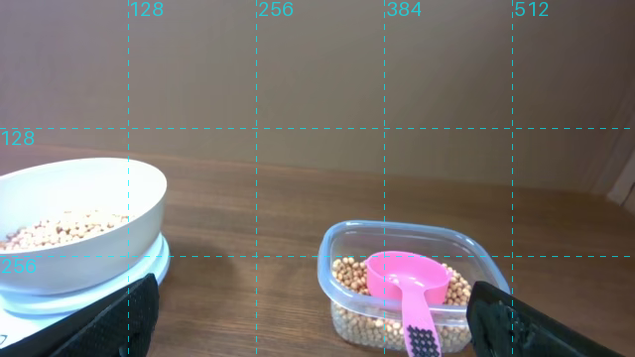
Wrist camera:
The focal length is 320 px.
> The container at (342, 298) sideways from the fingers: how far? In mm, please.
22 right
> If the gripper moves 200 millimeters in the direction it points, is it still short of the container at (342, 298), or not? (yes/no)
No.
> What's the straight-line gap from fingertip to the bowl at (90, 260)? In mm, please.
235
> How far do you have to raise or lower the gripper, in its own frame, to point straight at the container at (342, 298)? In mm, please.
118 down
